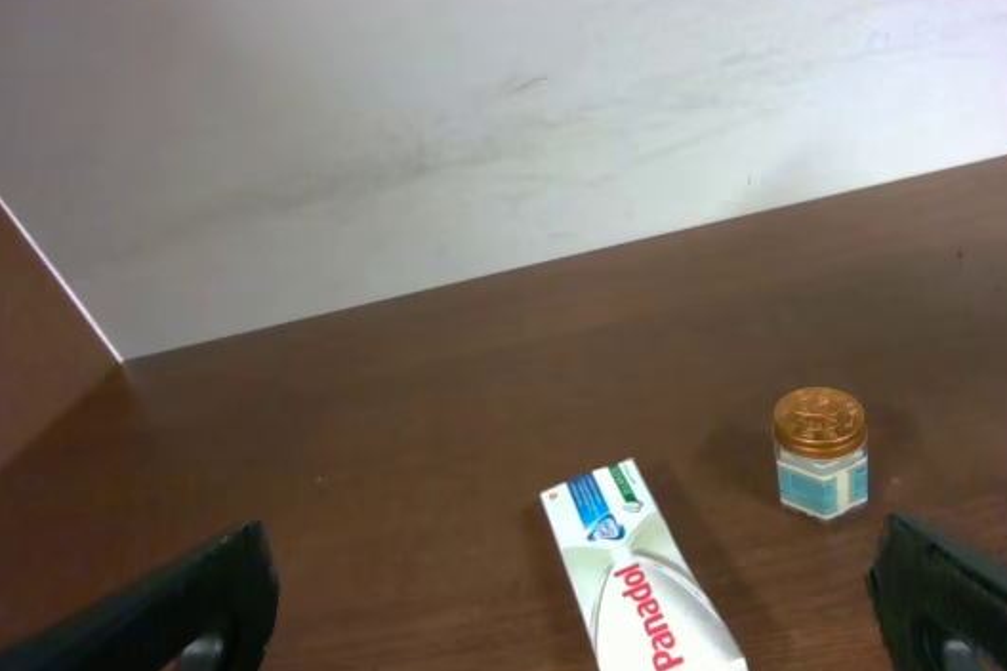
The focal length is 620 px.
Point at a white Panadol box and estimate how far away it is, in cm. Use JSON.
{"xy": [657, 628], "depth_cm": 23.4}
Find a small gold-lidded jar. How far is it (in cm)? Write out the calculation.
Location: (817, 414)
Edges: (820, 387), (820, 517)
Span in the image = 517 - 387 = 130 px
Real span ≈ 5.9 cm
Depth = focal length * real span / span in the image = 620 * 5.9 / 130 = 28.1 cm
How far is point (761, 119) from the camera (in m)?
0.574
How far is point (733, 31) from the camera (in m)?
0.538
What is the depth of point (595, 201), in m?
0.612
